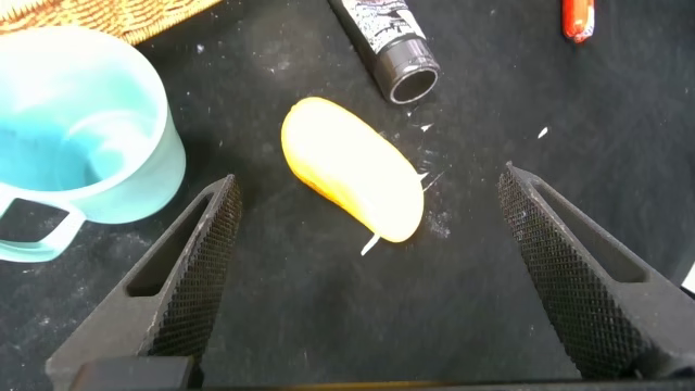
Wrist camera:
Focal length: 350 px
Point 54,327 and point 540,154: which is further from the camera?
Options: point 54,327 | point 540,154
point 540,154
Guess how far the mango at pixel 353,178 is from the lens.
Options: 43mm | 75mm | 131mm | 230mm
230mm
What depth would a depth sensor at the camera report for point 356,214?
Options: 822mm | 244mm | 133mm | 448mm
244mm
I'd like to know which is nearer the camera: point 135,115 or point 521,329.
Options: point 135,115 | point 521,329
point 135,115
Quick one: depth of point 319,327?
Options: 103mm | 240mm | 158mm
240mm
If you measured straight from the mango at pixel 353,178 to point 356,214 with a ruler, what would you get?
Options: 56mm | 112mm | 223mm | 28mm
28mm
